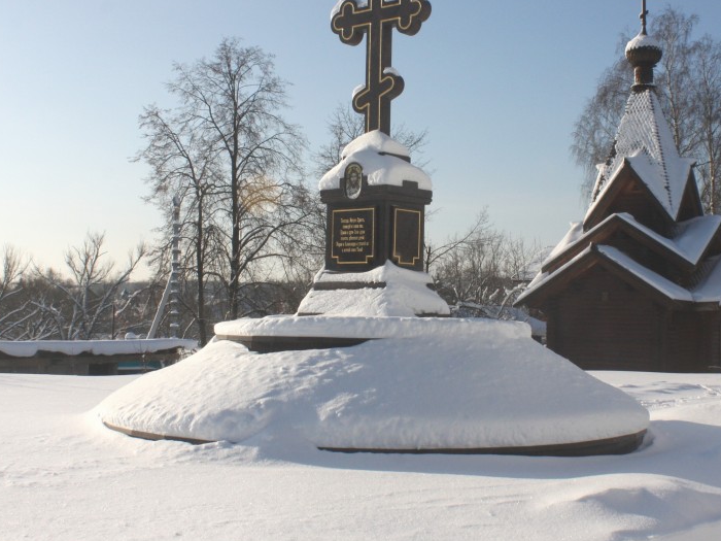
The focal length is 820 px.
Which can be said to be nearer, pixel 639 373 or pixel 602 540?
pixel 602 540

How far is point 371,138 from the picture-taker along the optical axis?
11.0m

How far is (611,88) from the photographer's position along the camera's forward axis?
26903 millimetres

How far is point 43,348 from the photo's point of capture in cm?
1790

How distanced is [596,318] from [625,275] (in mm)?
1825

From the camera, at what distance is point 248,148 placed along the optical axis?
22072 mm

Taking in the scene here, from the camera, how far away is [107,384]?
1392cm

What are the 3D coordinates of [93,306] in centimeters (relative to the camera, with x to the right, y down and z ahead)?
(-1128, 150, 3538)

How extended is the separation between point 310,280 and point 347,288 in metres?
17.5

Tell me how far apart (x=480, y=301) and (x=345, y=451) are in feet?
88.5

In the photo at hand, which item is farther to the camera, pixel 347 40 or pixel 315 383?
pixel 347 40

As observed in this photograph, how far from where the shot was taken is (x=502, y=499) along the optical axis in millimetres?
5409

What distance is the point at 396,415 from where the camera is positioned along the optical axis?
7092mm

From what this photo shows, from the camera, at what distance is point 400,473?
6.33 meters

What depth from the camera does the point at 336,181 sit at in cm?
1083

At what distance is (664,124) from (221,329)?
1622 centimetres

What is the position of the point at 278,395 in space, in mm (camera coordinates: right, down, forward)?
(-724, 1105, 7403)

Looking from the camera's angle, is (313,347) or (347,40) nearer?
(313,347)

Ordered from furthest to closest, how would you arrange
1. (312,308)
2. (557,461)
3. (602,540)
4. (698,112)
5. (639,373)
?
(698,112) → (639,373) → (312,308) → (557,461) → (602,540)

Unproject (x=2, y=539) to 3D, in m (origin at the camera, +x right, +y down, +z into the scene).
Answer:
(-1.87, 1.41, 4.48)

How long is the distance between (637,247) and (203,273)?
11322 mm

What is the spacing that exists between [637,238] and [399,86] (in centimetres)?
1097

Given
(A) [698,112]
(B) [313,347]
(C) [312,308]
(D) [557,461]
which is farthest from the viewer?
(A) [698,112]
